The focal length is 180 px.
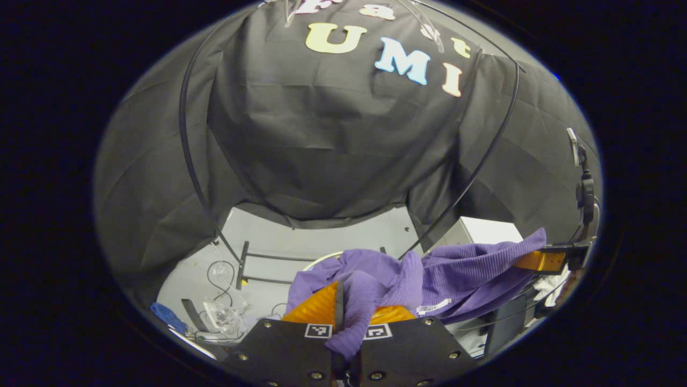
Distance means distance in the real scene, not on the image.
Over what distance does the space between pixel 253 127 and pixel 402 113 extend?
2.801 feet

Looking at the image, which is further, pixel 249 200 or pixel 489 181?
pixel 249 200

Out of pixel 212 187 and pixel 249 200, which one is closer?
pixel 212 187

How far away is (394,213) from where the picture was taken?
1371 mm

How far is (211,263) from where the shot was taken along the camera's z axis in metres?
0.67

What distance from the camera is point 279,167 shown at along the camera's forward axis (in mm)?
959

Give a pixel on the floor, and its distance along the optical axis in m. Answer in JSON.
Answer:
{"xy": [225, 279], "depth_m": 0.628}

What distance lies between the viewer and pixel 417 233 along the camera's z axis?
1227mm

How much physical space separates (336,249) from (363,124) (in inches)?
32.56

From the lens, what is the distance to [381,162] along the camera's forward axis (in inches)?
40.11

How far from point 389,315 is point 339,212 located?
3.635ft

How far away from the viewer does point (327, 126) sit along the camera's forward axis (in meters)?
0.85

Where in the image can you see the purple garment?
(461, 269)

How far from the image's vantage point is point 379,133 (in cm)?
89.8

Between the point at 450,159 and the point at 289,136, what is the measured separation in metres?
1.12

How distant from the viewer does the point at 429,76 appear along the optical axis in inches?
28.67

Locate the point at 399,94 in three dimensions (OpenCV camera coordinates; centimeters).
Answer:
(32.5, -65.8, 78.6)

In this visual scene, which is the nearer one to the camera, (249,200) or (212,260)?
(212,260)

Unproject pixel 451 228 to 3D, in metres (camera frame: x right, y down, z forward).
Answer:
(0.490, 0.167, 0.645)
